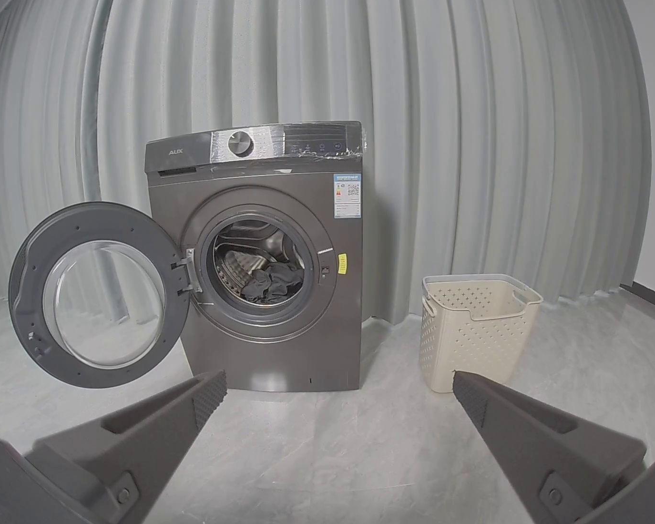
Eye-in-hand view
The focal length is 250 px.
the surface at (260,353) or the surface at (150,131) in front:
The surface at (260,353).
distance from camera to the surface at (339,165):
56.8 centimeters.
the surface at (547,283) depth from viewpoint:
113.1 centimeters.
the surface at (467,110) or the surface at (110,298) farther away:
The surface at (110,298).
